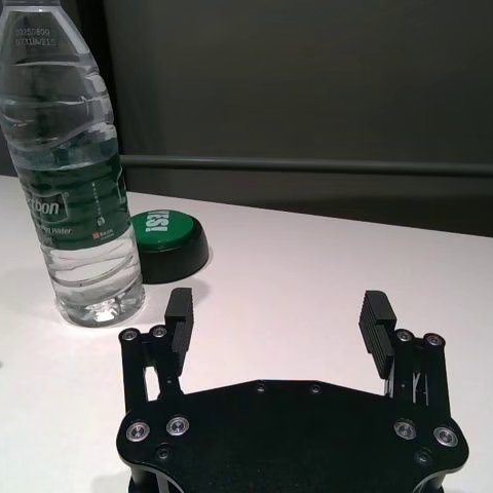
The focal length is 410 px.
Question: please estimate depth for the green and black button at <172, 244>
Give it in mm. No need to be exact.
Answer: ~335 mm.

